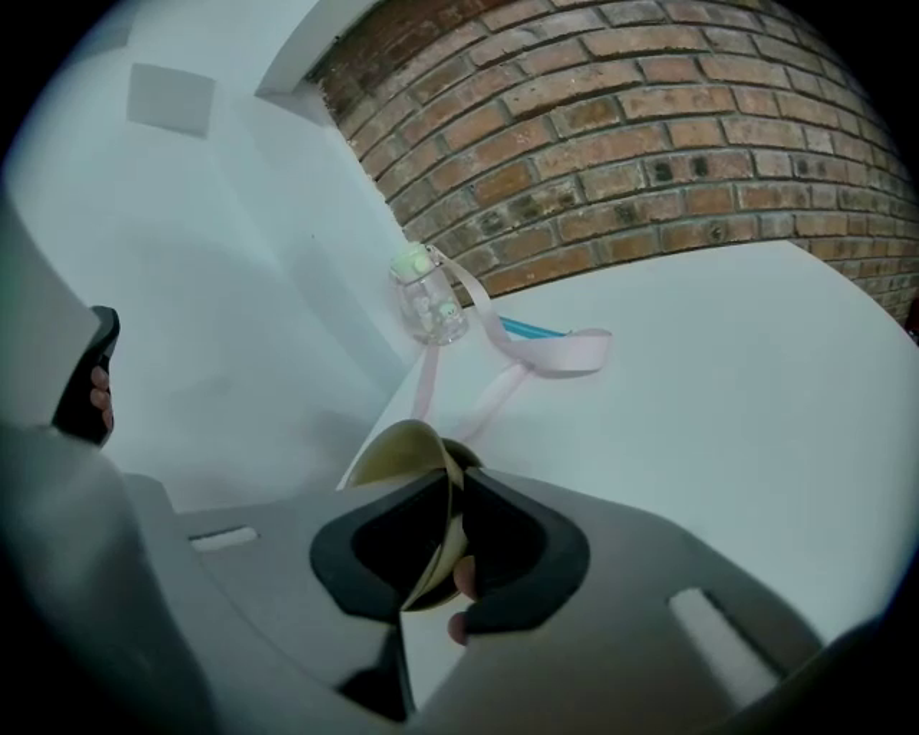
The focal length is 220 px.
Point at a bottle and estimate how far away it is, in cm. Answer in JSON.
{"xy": [432, 312], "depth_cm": 36.0}
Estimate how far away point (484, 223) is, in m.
0.373
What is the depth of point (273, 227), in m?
0.288
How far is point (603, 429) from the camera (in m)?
0.155
